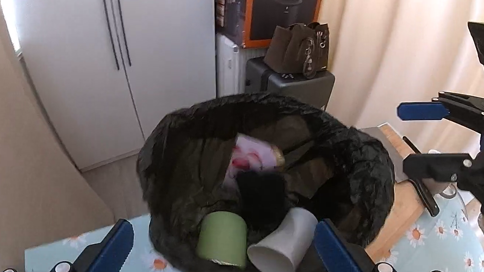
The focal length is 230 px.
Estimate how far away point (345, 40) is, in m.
0.84
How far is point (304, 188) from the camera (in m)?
0.34
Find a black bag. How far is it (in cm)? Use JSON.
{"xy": [372, 158], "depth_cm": 20.2}
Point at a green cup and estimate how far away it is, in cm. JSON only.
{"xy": [222, 240], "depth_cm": 28.4}
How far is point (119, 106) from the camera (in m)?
1.14
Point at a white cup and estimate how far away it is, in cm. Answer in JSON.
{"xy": [284, 246], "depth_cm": 24.5}
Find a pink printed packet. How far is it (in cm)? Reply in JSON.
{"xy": [253, 158], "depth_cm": 32.7}
